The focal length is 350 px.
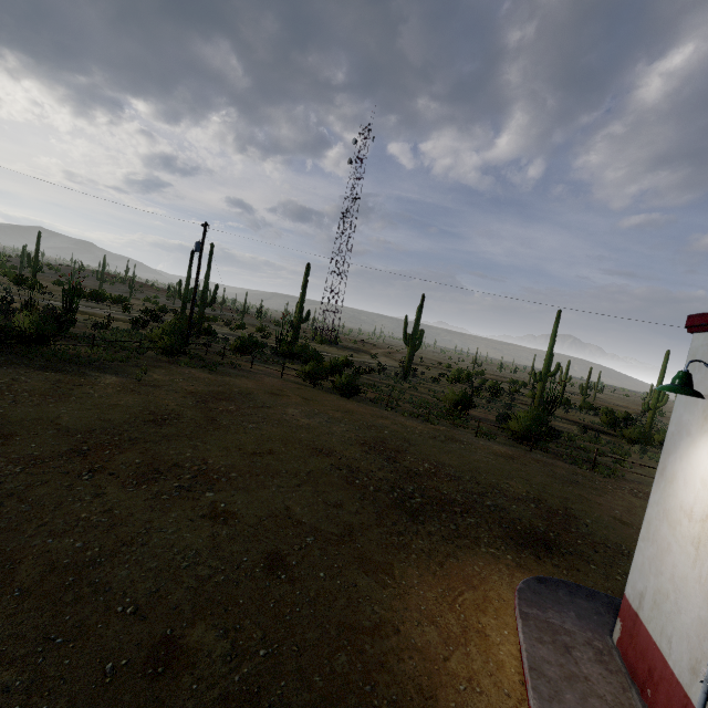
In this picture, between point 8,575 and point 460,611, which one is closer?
point 8,575

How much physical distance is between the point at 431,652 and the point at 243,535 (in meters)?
3.38

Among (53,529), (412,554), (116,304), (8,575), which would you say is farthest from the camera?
(116,304)

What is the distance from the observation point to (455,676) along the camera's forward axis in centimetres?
436

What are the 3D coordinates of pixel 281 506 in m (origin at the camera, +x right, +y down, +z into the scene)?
(-1.50, 3.16, 7.35)

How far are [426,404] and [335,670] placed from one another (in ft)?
72.9

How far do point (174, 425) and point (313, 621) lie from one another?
7960mm

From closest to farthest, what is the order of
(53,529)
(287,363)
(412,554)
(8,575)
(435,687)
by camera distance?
(435,687)
(8,575)
(53,529)
(412,554)
(287,363)

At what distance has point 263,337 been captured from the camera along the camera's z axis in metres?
55.9

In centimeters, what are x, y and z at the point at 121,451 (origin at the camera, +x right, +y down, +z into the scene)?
(-549, 231, 834)

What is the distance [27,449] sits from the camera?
25.1 feet

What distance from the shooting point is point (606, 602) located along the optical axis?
6336 millimetres

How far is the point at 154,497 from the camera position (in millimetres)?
6812

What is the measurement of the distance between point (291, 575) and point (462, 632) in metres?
2.63

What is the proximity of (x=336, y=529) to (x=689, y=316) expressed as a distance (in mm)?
6773

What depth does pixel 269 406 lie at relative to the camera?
15383 millimetres

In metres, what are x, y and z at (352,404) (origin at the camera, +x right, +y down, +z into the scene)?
(-0.09, 2.83, 19.88)

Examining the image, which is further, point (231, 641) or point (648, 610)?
point (648, 610)

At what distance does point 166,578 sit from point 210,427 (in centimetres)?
662

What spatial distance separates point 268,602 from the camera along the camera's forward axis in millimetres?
4879

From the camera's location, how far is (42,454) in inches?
299

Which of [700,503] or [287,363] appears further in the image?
[287,363]

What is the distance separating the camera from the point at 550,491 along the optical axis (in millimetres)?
11516
